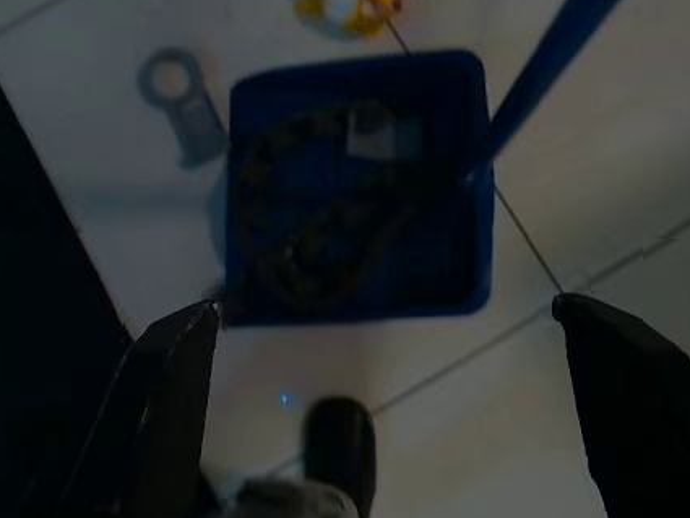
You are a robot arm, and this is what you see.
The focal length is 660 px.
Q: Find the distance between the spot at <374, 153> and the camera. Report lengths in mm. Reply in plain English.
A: The estimated depth of the spot at <374, 153> from the camera is 696 mm.
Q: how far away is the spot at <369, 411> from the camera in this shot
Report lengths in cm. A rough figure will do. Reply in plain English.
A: The spot at <369, 411> appears at a camera distance of 68 cm.
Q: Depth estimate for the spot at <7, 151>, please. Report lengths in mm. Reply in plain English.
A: The spot at <7, 151> appears at a camera distance of 722 mm.
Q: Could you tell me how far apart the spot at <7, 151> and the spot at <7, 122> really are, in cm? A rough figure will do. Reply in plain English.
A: The Euclidean distance from the spot at <7, 151> to the spot at <7, 122> measures 3 cm.
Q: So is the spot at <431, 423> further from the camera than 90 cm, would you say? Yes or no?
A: No.
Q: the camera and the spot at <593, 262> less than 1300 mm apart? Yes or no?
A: Yes.
